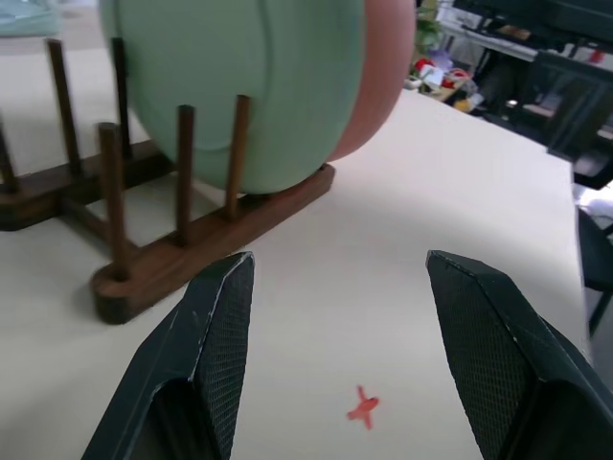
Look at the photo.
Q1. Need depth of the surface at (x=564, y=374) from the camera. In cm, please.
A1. About 5.9 centimetres

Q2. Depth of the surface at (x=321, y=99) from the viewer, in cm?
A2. About 19.7 centimetres

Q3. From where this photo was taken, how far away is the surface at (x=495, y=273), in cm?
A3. About 8.1 centimetres

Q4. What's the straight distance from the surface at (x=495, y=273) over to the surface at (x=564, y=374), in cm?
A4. About 2.5 centimetres

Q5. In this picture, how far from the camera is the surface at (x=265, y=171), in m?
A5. About 0.236 metres

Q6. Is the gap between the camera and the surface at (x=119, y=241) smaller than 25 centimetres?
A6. Yes

